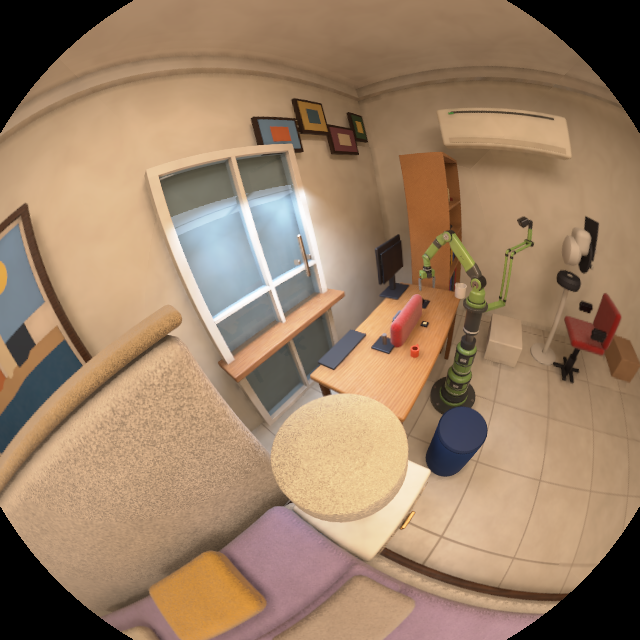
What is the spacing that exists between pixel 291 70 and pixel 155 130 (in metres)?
1.331

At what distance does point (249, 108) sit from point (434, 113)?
75.08 inches

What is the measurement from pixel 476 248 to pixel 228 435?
9.293ft

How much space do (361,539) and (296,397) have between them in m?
1.415

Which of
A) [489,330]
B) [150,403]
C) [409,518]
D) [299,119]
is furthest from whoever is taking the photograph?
[489,330]

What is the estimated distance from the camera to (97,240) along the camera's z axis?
692mm

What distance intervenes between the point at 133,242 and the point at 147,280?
9.25 inches

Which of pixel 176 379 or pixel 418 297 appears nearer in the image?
pixel 176 379

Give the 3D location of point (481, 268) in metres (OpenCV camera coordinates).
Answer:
(1.928, -0.615, 2.131)

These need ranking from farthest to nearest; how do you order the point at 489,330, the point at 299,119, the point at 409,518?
1. the point at 489,330
2. the point at 299,119
3. the point at 409,518

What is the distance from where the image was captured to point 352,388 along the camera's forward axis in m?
1.117

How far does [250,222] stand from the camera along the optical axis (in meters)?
1.247

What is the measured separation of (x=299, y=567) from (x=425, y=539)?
0.882 meters

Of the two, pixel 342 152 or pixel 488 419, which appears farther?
pixel 342 152

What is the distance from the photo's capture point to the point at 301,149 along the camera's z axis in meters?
1.403

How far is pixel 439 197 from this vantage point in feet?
4.343

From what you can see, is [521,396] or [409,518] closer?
[409,518]

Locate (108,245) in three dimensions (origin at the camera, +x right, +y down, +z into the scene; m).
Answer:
(-1.114, -0.392, 0.751)

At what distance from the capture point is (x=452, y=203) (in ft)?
5.063

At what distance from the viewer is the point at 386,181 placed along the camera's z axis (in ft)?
7.654

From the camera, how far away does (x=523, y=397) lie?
52.12 inches

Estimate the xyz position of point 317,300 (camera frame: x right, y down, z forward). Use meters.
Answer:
(-0.021, -0.160, 1.831)

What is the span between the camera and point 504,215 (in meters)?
1.619
